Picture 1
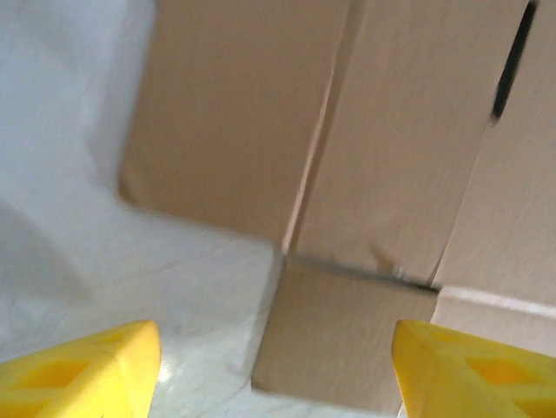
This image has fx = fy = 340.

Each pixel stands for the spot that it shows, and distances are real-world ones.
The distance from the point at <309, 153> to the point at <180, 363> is 3 inches.
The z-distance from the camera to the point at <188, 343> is 4 inches.
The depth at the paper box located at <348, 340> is 5 inches.
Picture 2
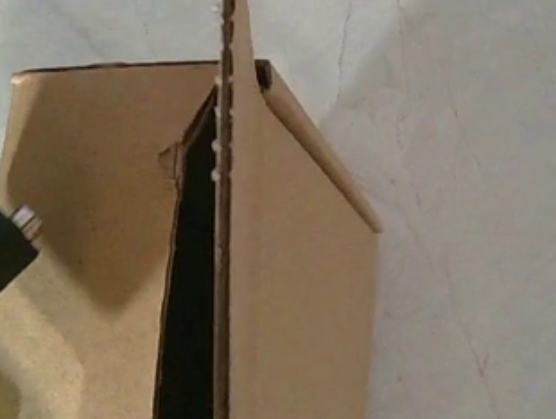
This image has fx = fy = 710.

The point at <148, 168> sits 5 inches from the camera.
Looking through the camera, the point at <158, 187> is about 5 inches away.
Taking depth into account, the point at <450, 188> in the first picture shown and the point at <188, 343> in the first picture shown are 4 inches apart.
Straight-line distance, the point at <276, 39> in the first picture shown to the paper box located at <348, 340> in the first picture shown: 4 inches.
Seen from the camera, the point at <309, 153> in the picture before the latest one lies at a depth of 4 inches.
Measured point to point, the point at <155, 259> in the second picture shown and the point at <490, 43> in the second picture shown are 8 inches apart.
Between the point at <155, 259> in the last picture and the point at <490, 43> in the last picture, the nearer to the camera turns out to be the point at <155, 259> in the last picture.
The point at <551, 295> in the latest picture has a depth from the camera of 10 inches.
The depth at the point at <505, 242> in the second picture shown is 11 inches.
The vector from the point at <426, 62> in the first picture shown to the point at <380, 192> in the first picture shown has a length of 2 inches.
